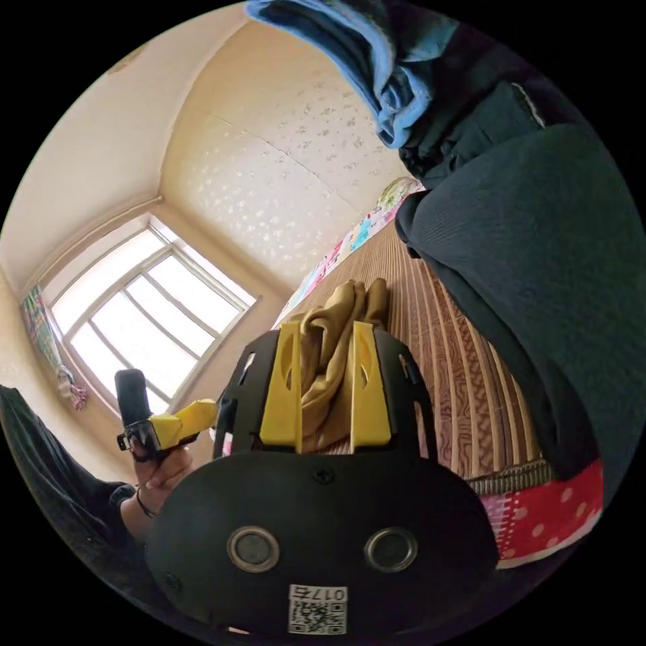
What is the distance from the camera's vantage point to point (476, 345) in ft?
0.388

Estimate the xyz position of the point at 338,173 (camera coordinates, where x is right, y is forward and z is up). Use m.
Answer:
(0.124, 1.159, 1.214)

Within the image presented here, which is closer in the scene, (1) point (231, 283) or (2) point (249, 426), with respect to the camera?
(2) point (249, 426)

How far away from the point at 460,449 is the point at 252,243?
226.7 centimetres

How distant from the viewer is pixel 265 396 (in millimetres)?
72

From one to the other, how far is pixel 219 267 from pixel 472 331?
237.7 cm

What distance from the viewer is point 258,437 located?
0.060 metres

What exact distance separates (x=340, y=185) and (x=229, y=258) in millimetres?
1566

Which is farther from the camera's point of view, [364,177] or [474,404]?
[364,177]

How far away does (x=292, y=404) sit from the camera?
0.231 ft

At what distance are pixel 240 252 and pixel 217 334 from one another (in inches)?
39.71

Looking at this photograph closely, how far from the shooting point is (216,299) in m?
1.966

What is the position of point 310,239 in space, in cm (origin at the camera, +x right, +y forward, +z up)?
(-11.1, 166.7, 85.9)

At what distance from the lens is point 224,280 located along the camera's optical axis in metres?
2.013

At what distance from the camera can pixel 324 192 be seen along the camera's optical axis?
1307 mm

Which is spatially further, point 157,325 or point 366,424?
point 157,325

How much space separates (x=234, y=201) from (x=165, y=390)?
198.1cm

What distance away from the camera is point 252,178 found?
1362 mm

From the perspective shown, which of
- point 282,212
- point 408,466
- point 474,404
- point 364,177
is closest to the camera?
point 408,466

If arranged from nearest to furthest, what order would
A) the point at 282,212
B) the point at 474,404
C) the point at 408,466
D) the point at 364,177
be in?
the point at 408,466 → the point at 474,404 → the point at 364,177 → the point at 282,212

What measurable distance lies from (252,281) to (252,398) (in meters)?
2.281

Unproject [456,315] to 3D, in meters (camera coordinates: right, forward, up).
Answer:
(0.131, 0.155, 0.013)

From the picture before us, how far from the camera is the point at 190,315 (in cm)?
169.2
